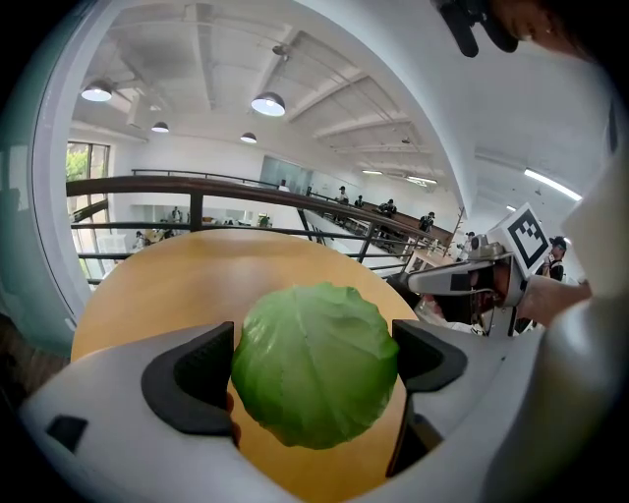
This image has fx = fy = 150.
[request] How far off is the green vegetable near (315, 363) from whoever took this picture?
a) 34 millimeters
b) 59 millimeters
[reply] b
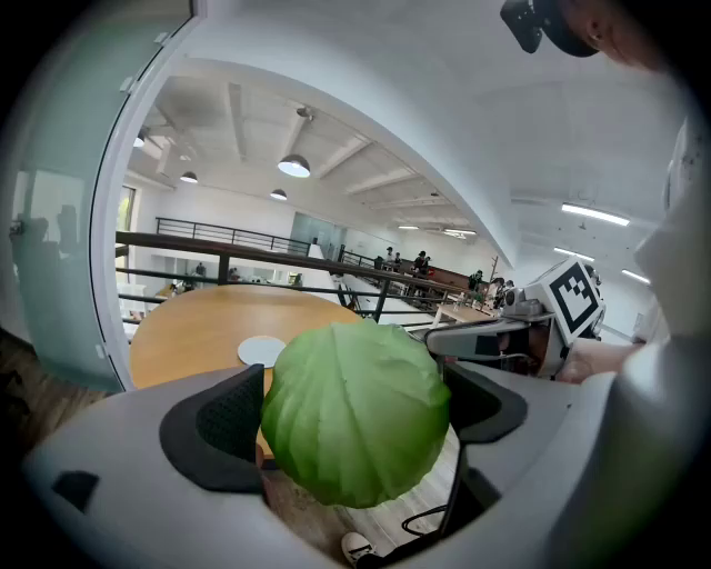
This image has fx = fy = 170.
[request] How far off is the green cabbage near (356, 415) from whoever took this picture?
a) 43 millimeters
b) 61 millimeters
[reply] b
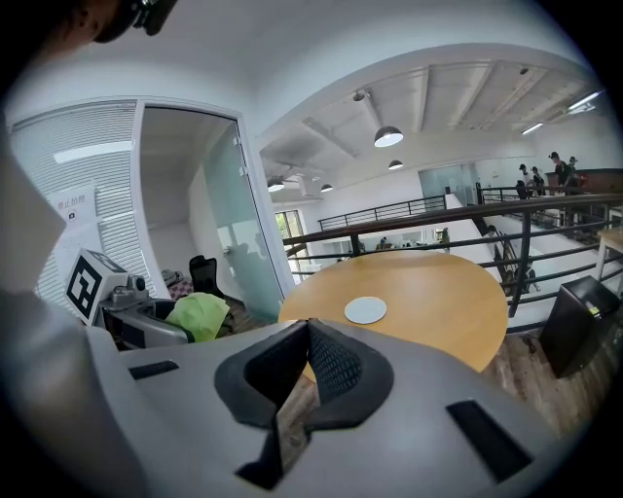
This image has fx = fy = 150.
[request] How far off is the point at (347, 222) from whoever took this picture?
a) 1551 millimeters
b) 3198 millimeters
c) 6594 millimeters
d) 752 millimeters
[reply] c
